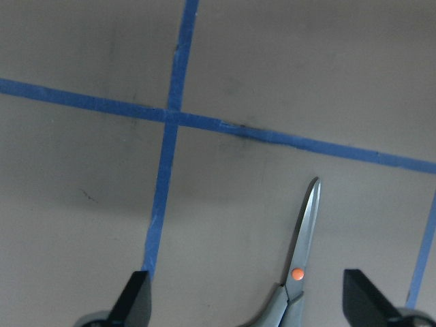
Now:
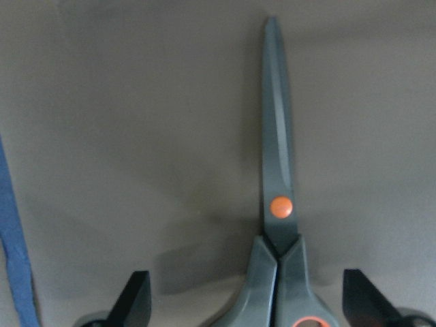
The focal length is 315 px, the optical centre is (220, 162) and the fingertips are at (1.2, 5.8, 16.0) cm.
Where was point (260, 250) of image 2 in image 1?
[280, 294]
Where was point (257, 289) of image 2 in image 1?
[272, 315]
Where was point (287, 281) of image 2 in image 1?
[290, 316]
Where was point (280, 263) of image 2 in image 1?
[288, 305]
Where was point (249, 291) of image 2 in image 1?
[268, 315]
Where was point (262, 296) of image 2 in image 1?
[274, 319]
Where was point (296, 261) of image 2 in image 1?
[298, 307]
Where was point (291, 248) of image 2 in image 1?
[297, 299]
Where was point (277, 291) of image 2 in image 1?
[283, 320]
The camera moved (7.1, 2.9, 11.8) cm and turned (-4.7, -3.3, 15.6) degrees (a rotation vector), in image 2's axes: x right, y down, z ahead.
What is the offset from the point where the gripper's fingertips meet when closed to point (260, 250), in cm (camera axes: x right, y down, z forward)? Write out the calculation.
Same point in image 1: (280, 294)
Lens distortion: small
With the camera's turn undone = (280, 294) rotated by (4.7, 3.3, -15.6) degrees = (326, 244)
Parallax in x = 326 - 260 = 66 px
Pixels from centre = 326 - 220 = 106 px
Depth = (focal length * move right - pixels from centre * move ahead) / parallax = (315 * 7.1 - 106 * 11.8) / 66 = (2236.5 - 1250.8) / 66 = 985.7 / 66 = 14.9 cm
Right of the camera = (x - centre x) * depth / focal length = (260 - 220) * 14.9 / 315 = 1.9 cm
Down from the camera = (y - centre y) * depth / focal length = (250 - 162) * 14.9 / 315 = 4.2 cm
From the fingertips = (right, down, depth) - fingertips = (1.9, 4.2, 14.9) - (1.2, 5.8, 16.0) = (0.7, -1.6, -1.1) cm
If I closed now, would that point be between the fingertips? maybe
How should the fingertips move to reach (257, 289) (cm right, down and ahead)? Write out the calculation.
Same point in image 1: (272, 315)
Lens distortion: small
With the camera's turn undone = (272, 315) rotated by (4.7, 3.3, -15.6) degrees = (324, 265)
Parallax in x = 324 - 257 = 67 px
Pixels from centre = 324 - 220 = 104 px
Depth = (focal length * move right - pixels from centre * move ahead) / parallax = (315 * 7.1 - 104 * 11.8) / 67 = (2236.5 - 1227.2) / 67 = 1009.3 / 67 = 15.1 cm
Right of the camera = (x - centre x) * depth / focal length = (257 - 220) * 15.1 / 315 = 1.8 cm
Down from the camera = (y - centre y) * depth / focal length = (289 - 162) * 15.1 / 315 = 6.1 cm
From the fingertips = (right, down, depth) - fingertips = (1.8, 6.1, 15.1) - (1.2, 5.8, 16.0) = (0.6, 0.3, -0.9) cm
If I closed now, would that point be between the fingertips? yes
